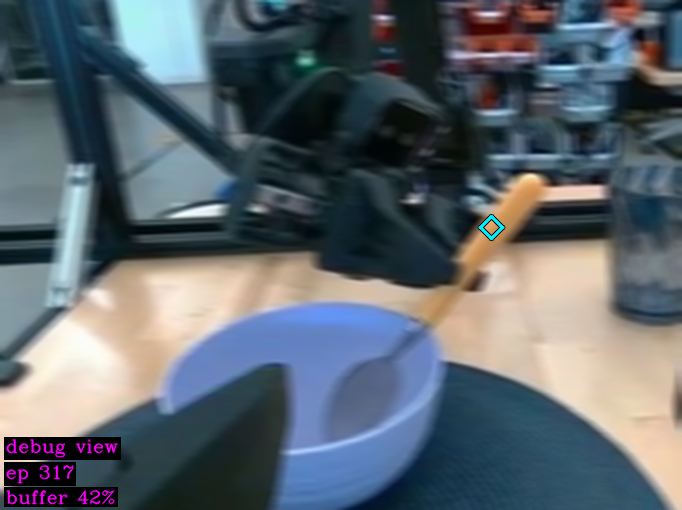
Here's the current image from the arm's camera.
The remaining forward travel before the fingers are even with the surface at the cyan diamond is 22.3 cm.
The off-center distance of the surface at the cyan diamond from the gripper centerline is 2.6 cm right.
